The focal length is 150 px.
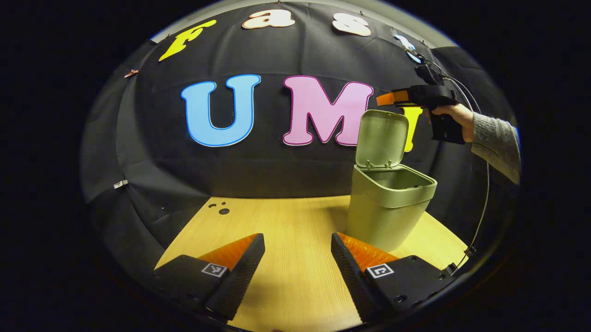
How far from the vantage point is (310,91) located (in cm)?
45.0

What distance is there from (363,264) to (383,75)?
0.756 metres

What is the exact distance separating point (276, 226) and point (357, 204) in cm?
32.5

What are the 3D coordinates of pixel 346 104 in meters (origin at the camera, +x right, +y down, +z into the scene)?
(0.191, -0.283, 0.486)

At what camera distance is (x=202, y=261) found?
69 millimetres

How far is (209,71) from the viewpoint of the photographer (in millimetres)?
358

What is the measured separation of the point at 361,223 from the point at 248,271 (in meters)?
0.348

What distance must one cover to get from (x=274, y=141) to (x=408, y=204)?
1.609ft

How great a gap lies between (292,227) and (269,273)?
0.236 metres

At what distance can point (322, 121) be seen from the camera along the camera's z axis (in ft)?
1.679

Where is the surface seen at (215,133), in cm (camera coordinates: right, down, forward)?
(-30.5, -15.9, 48.8)

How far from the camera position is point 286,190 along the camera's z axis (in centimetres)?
67.8

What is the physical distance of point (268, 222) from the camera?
0.556 m

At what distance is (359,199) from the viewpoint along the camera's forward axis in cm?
37.2

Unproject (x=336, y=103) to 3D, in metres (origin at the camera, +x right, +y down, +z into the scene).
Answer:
(0.151, -0.284, 0.480)

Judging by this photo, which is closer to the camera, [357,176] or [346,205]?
[357,176]

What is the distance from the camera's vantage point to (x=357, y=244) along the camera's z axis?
0.115m

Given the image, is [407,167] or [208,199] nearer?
[407,167]

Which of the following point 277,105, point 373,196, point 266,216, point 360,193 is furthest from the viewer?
point 266,216

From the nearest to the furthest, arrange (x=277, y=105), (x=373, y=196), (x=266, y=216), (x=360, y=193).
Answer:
(x=373, y=196) < (x=360, y=193) < (x=277, y=105) < (x=266, y=216)

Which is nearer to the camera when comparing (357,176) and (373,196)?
(373,196)

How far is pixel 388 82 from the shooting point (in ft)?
1.477

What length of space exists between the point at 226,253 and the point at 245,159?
515mm
